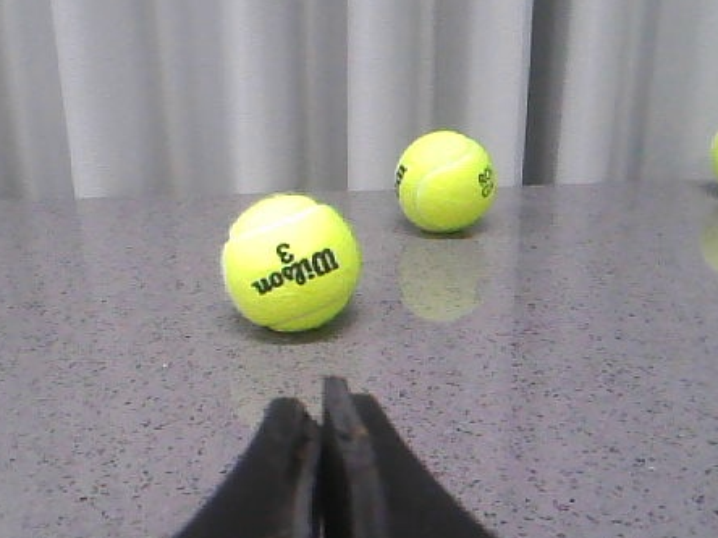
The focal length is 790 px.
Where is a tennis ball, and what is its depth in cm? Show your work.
Position in the image: (290, 262)
Edge pixels: (227, 242), (354, 284)
Span in the image = sqrt((354 - 227)^2 + (284 - 242)^2) = 134 px
Real span: about 6.5 cm
Depth = focal length * real span / span in the image = 790 * 6.5 / 134 = 38.3 cm
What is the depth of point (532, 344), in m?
0.378
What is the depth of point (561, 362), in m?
0.359
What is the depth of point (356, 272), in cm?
38.8
